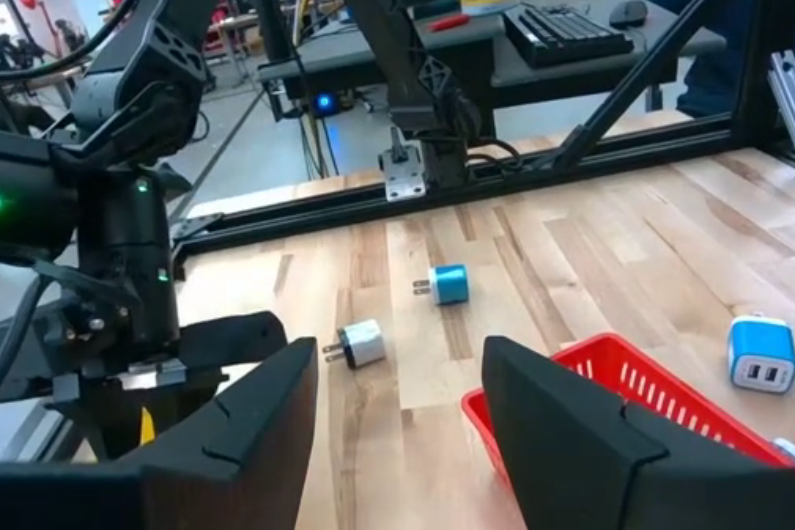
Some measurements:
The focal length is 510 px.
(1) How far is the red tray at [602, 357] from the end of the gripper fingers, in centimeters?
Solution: 25.8 centimeters.
